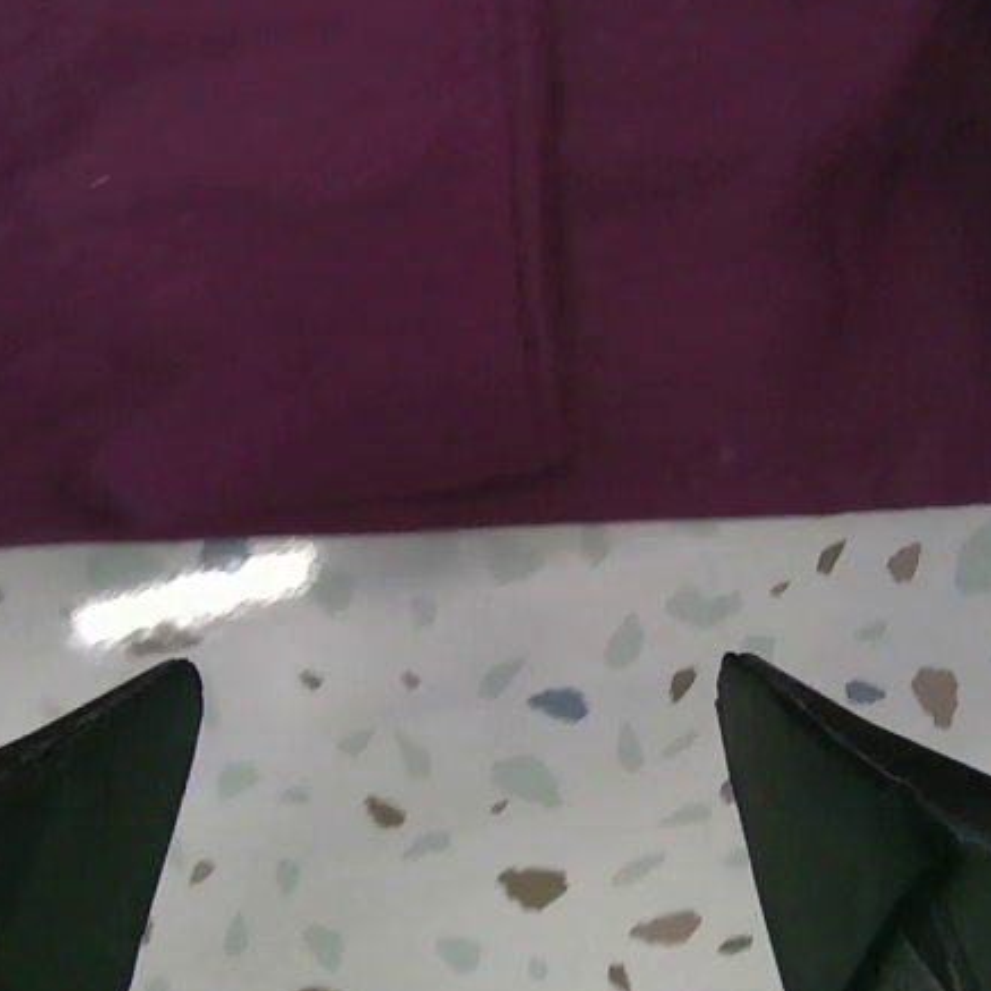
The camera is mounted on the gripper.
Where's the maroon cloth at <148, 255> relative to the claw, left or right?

left

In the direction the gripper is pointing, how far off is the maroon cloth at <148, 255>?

roughly 7.3 cm

